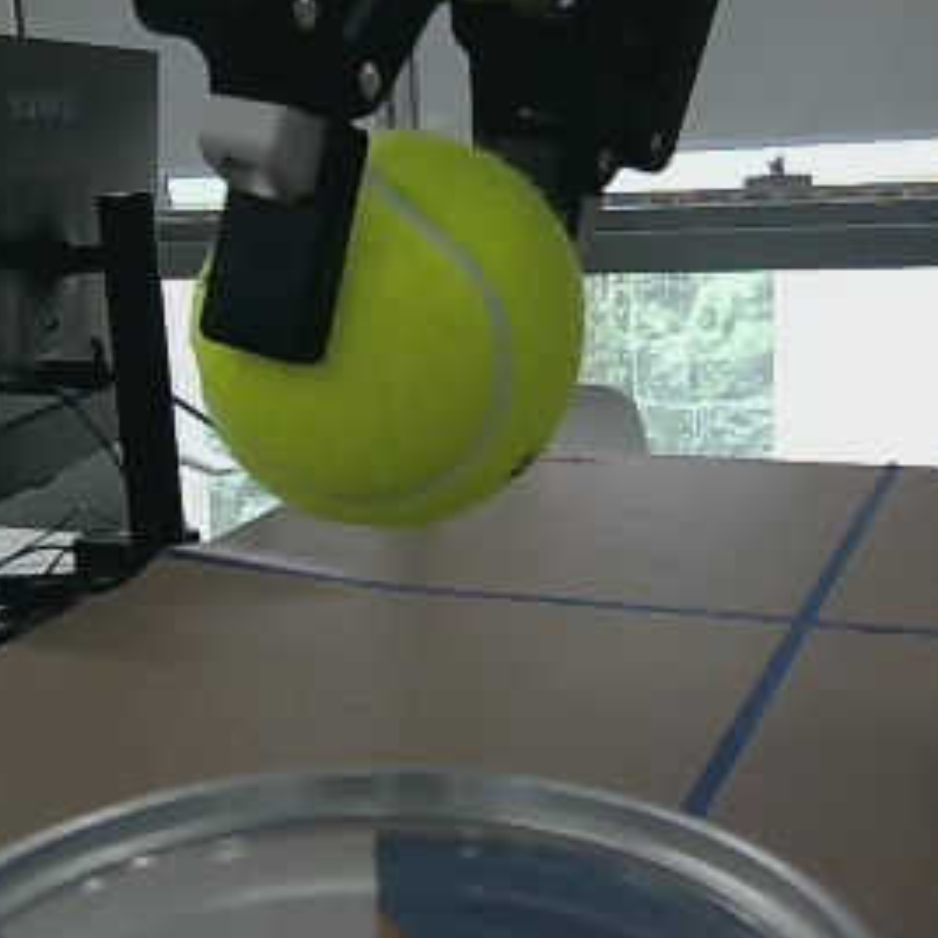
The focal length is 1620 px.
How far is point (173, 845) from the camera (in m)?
0.314
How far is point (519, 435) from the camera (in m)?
0.285
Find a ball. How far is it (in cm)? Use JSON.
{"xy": [442, 383], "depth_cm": 27.3}
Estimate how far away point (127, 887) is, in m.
0.299
